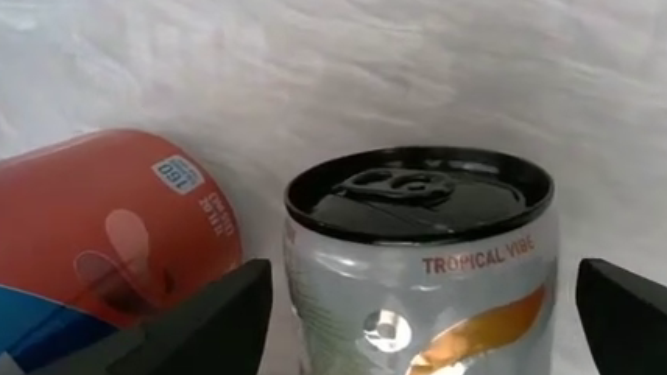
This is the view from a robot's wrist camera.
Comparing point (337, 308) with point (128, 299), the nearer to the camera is point (337, 308).
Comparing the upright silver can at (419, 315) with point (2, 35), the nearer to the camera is the upright silver can at (419, 315).
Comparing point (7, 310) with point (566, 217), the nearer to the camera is point (7, 310).
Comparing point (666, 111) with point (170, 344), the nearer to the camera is point (170, 344).
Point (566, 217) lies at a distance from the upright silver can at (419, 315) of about 2.3 inches.
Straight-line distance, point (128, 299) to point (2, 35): 3.9 inches.
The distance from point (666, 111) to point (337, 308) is 3.3 inches.
